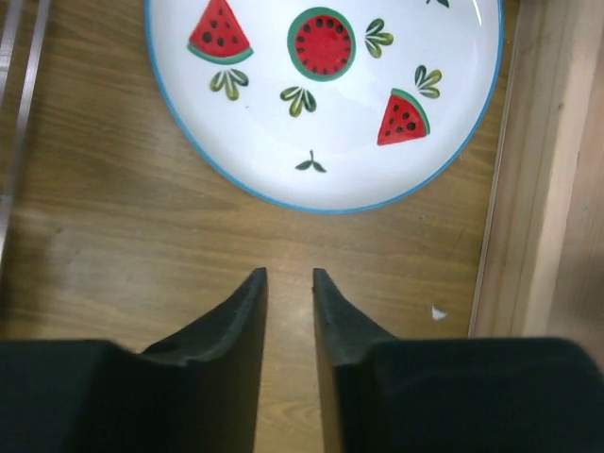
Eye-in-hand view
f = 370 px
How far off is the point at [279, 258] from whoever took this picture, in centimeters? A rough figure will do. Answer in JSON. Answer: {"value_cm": 25}
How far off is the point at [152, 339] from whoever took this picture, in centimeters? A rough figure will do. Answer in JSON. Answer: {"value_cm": 24}
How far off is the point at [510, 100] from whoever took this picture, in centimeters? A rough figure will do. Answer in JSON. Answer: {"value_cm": 25}
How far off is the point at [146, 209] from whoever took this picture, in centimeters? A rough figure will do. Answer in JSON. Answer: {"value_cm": 23}
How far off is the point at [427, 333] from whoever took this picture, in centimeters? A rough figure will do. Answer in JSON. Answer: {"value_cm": 27}
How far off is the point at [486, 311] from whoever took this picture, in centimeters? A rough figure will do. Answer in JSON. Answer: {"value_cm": 26}
